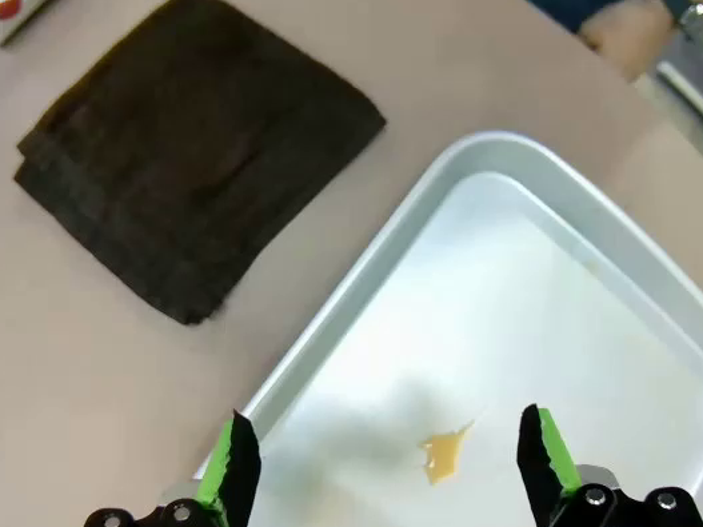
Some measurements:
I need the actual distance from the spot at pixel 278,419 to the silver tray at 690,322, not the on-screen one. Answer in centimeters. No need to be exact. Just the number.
27
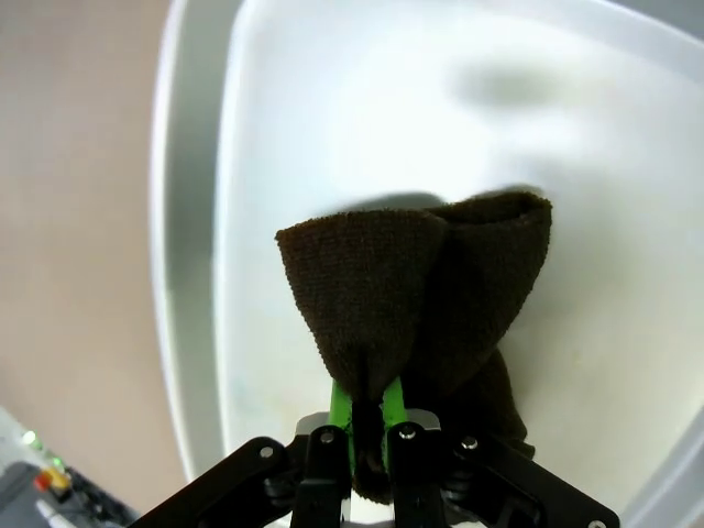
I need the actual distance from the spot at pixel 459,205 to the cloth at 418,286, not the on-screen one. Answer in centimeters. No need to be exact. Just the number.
4
